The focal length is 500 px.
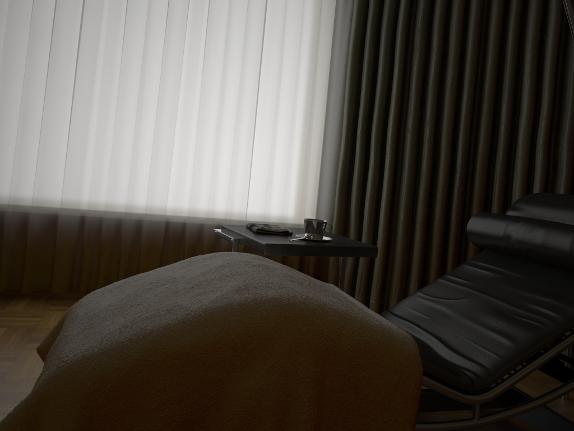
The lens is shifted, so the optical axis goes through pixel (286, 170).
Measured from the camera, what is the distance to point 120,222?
271cm

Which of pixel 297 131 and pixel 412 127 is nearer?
pixel 412 127

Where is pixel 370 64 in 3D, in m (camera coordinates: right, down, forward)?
(0.49, -0.62, 2.88)

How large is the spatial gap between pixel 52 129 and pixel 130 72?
19.9 inches

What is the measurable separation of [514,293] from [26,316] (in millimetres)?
2088

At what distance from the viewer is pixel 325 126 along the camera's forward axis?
118 inches

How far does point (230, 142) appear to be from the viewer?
2.88 metres

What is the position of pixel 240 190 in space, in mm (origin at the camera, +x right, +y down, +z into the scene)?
(-272, 114, 2880)

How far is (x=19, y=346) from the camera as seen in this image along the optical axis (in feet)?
6.38

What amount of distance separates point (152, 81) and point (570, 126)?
2167mm

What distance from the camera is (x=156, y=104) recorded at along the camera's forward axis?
2.75 meters

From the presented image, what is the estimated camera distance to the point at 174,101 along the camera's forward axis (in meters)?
2.76

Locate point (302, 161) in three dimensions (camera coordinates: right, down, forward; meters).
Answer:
(0.09, -0.06, 2.99)

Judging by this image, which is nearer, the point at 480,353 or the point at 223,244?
the point at 480,353

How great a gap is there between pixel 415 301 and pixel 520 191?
115 cm

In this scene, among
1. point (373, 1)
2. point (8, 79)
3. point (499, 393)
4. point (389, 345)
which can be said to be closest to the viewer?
point (389, 345)

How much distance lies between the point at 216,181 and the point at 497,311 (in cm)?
175

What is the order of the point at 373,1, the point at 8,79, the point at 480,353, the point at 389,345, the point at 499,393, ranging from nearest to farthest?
the point at 389,345 → the point at 499,393 → the point at 480,353 → the point at 8,79 → the point at 373,1

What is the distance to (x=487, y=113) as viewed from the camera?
103 inches

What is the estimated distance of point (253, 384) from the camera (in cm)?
100

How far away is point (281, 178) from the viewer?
297 centimetres

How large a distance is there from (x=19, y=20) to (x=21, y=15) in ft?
0.09

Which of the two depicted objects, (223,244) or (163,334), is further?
(223,244)
